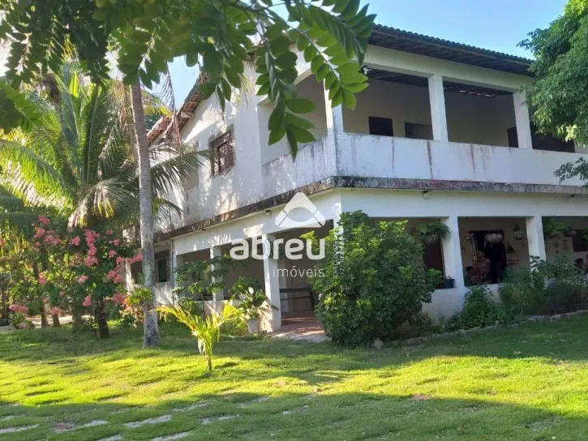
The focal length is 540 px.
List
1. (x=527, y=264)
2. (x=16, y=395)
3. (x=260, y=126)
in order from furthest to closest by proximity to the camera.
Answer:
1. (x=527, y=264)
2. (x=260, y=126)
3. (x=16, y=395)

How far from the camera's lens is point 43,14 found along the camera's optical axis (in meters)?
2.44

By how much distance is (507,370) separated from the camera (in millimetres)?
6559

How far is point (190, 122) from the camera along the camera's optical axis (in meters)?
15.9

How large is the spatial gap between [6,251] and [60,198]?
2.94m

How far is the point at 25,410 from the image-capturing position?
6.31 m

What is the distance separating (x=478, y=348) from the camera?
821 centimetres

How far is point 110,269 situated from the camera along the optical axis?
12541 mm

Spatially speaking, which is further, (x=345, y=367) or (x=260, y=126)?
(x=260, y=126)

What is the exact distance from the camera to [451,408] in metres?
5.09

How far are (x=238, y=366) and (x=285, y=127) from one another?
7054 mm

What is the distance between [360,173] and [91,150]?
6.74m

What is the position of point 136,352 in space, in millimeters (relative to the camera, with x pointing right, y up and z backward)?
(-2970, -2490, -10208)

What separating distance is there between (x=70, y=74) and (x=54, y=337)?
649 centimetres

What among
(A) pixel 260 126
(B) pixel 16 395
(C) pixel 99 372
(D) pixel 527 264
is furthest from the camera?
(D) pixel 527 264

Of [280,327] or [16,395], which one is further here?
[280,327]

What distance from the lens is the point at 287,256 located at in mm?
11617

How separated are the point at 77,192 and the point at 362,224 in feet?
24.2

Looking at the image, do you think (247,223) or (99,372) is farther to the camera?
(247,223)

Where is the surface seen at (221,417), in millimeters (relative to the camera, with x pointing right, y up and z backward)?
(-730, -1967, -5389)

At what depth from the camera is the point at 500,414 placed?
15.4ft

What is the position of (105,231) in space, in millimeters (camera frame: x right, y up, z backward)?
(-4450, -262, -12860)

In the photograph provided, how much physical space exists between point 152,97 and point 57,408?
24.5 feet
